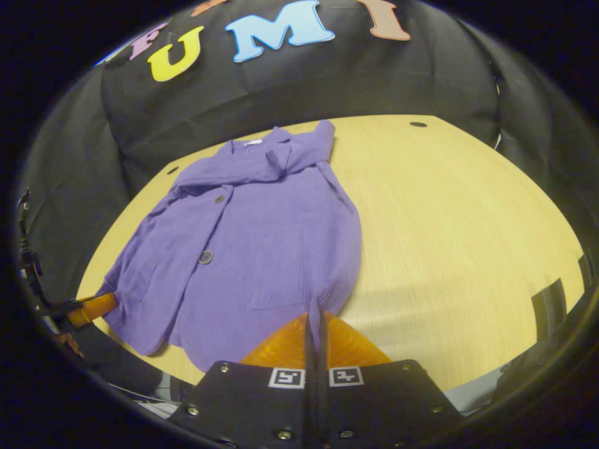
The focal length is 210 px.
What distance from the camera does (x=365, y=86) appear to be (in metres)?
0.469

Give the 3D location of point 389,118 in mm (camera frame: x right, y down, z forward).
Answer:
(280, -392, 509)

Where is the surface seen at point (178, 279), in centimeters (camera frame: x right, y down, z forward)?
(-15.2, 7.5, 20.9)

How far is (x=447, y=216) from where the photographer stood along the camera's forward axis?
19.5 centimetres

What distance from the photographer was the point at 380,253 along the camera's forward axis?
18.7 cm

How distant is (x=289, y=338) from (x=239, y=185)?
0.299 m

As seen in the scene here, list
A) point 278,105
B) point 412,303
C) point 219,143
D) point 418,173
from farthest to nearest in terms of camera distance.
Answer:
point 219,143, point 278,105, point 418,173, point 412,303

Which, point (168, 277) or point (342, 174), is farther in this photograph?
point (342, 174)

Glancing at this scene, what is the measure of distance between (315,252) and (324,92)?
0.598 m

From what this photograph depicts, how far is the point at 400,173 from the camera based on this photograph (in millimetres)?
277

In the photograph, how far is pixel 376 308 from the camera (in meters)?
0.147

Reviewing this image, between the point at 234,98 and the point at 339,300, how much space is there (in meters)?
0.732

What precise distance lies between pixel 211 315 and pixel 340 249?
15.1 centimetres

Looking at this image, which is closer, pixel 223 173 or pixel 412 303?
pixel 412 303

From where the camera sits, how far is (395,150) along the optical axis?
0.336 meters

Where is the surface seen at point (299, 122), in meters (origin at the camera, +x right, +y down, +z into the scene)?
(-0.005, -0.397, 0.605)

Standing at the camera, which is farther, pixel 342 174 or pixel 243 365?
pixel 342 174

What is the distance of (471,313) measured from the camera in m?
0.110

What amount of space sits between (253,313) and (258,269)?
54 millimetres

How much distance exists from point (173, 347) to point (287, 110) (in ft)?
2.379

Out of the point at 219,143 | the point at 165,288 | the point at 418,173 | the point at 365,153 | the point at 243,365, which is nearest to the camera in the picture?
the point at 243,365

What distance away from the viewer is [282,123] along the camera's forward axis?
61.0 centimetres

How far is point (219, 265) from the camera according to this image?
215mm
